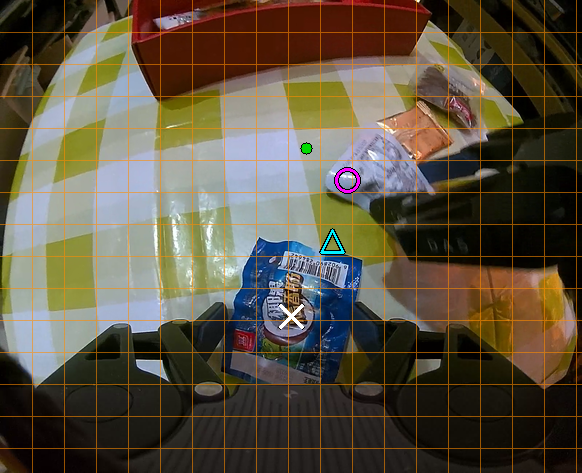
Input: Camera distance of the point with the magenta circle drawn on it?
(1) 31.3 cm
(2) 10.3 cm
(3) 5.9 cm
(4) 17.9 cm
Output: (4)
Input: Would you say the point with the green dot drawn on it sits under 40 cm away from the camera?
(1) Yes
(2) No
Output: (1)
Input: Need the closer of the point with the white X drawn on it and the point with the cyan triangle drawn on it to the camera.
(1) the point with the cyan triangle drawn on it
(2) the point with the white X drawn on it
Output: (2)
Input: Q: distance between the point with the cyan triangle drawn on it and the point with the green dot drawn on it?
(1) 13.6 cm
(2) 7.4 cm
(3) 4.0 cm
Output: (2)
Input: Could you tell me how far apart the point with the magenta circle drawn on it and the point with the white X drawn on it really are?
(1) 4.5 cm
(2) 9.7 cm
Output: (2)
